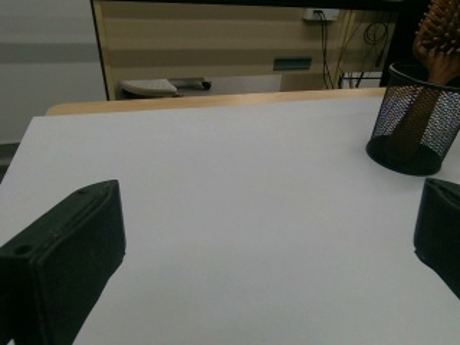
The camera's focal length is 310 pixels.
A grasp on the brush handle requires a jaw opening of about 2.5 cm.
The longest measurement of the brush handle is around 8.0 cm.
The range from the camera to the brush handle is 31.9 cm.
